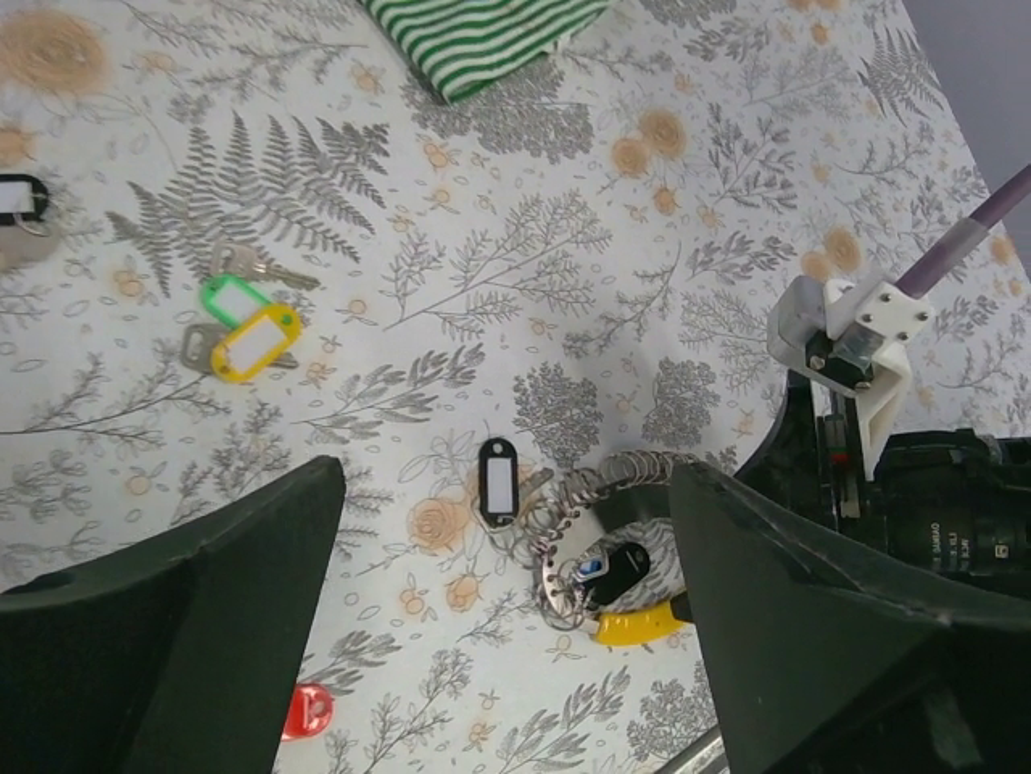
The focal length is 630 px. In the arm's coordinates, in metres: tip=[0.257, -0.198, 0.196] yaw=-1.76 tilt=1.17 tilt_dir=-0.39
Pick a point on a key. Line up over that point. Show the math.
Key: pixel (231, 258)
Where the gripper would land: (350, 515)
Offset right in the picture ~ -0.069 m
Offset up in the picture ~ 0.126 m
Picture right, in the arm's axes = (cos(yaw), sin(yaw)) = (cos(-1.76), sin(-1.76)) = (-0.188, -0.982)
Picture up, in the arm's axes = (-sin(yaw), cos(yaw)) = (0.982, -0.188)
Move = offset right * picture right + offset up * picture up = -0.069 * (-0.188, -0.982) + 0.126 * (0.982, -0.188) = (0.137, 0.044) m
Goal = tip + move = (0.257, -0.198) + (0.137, 0.044) = (0.394, -0.154) m
Distance to move = sqrt(0.137**2 + 0.044**2) = 0.144 m
Lined up to begin with (within 0.02 m)? 0.144 >= 0.02, so no
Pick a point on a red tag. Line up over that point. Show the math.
Red tag: pixel (310, 716)
Where the gripper would land: (350, 515)
Offset right in the picture ~ -0.013 m
Offset up in the picture ~ -0.091 m
Picture right, in the arm's axes = (cos(yaw), sin(yaw)) = (cos(-1.76), sin(-1.76)) = (-0.188, -0.982)
Picture up, in the arm's axes = (-sin(yaw), cos(yaw)) = (0.982, -0.188)
Move = offset right * picture right + offset up * picture up = -0.013 * (-0.188, -0.982) + (-0.091) * (0.982, -0.188) = (-0.087, 0.030) m
Goal = tip + move = (0.257, -0.198) + (-0.087, 0.030) = (0.170, -0.168) m
Distance to move = sqrt((-0.087)**2 + 0.030**2) = 0.092 m
Lined up to begin with (within 0.02 m)? 0.092 >= 0.02, so no
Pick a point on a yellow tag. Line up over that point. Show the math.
Yellow tag: pixel (269, 331)
Where the gripper would land: (350, 515)
Offset right in the picture ~ -0.048 m
Offset up in the picture ~ 0.089 m
Picture right, in the arm's axes = (cos(yaw), sin(yaw)) = (cos(-1.76), sin(-1.76)) = (-0.188, -0.982)
Picture up, in the arm's axes = (-sin(yaw), cos(yaw)) = (0.982, -0.188)
Move = offset right * picture right + offset up * picture up = -0.048 * (-0.188, -0.982) + 0.089 * (0.982, -0.188) = (0.096, 0.030) m
Goal = tip + move = (0.257, -0.198) + (0.096, 0.030) = (0.353, -0.168) m
Distance to move = sqrt(0.096**2 + 0.030**2) = 0.101 m
Lined up to begin with (within 0.02 m)? 0.101 >= 0.02, so no
